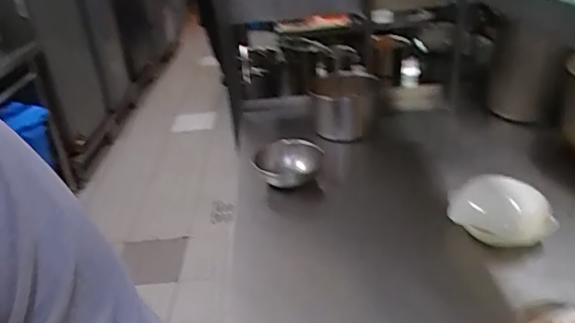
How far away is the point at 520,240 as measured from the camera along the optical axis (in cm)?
84.5

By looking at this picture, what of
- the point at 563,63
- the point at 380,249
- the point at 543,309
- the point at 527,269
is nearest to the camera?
the point at 543,309

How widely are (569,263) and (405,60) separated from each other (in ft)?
4.869

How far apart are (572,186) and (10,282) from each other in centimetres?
147.1

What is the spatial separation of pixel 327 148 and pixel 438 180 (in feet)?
1.085

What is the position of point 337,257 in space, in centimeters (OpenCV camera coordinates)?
(9.9, 19.1, 93.9)

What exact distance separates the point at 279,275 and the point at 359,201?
0.230 metres

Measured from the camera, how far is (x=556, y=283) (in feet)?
2.605

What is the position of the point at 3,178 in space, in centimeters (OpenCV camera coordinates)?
(-12.3, 0.7, 20.4)

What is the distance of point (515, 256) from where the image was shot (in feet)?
2.726

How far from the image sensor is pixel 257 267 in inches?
40.46

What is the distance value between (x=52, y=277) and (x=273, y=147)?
88.8 cm

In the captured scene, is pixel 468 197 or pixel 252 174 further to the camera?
pixel 252 174

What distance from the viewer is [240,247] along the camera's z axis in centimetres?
105.0

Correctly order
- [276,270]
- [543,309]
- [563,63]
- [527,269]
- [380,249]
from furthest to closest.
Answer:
[563,63] > [276,270] > [380,249] > [527,269] > [543,309]

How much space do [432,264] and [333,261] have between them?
18.9 centimetres

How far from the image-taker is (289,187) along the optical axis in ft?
3.432

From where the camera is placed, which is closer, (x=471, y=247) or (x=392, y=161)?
(x=471, y=247)

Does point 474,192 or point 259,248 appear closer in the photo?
point 474,192

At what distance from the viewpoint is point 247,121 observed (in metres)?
1.477

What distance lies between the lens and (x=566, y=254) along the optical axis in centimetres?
80.4

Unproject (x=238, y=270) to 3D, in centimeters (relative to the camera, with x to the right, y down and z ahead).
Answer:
(-10.8, 23.8, 103.5)

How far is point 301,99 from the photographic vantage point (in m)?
1.374
